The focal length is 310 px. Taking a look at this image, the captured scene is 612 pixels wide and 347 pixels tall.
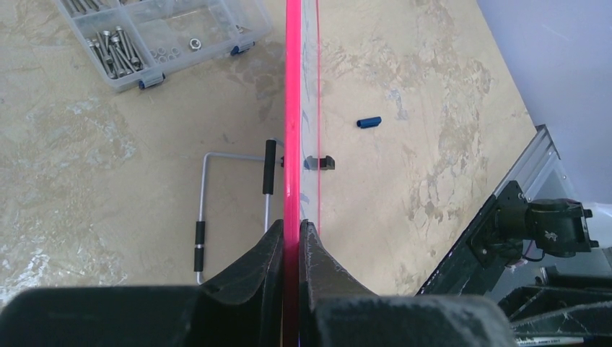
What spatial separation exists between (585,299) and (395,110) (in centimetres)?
36.3

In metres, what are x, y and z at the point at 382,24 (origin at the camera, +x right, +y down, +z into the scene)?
(0.122, -0.256, 0.523)

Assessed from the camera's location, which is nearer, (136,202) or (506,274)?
(136,202)

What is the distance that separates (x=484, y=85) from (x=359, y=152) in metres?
0.367

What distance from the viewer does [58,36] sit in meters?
0.313

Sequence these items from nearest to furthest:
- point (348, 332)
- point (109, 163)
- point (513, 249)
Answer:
1. point (348, 332)
2. point (109, 163)
3. point (513, 249)

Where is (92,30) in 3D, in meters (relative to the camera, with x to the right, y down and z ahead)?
(-0.227, -0.151, 0.318)

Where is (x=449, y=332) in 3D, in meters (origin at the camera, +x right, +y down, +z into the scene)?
(0.014, 0.016, 0.031)

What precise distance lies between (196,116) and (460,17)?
0.569 metres

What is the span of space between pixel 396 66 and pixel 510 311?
1.343ft

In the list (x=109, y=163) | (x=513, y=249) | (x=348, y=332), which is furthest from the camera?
(x=513, y=249)

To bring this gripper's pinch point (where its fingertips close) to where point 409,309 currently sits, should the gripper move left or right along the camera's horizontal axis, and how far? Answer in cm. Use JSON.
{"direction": "right", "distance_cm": 1.8}

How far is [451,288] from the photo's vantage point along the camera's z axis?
532mm

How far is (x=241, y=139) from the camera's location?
391 mm

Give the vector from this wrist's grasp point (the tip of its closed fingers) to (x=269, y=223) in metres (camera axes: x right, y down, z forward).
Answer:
(-0.045, 0.036, 0.250)

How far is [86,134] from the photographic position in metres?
0.316

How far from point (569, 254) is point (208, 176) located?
555mm

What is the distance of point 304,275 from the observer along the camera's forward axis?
8.4 cm

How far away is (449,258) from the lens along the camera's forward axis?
540 mm

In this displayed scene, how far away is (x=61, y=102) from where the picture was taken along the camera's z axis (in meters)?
0.309

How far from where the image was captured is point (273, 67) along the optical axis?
421mm

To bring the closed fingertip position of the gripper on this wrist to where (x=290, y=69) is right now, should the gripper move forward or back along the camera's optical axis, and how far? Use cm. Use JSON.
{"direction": "back", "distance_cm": 2.6}

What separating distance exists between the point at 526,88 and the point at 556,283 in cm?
61.3

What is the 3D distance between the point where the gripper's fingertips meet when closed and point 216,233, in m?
0.246

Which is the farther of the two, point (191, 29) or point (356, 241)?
point (356, 241)

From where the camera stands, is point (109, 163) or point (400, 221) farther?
point (400, 221)

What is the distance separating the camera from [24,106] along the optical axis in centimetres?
29.6
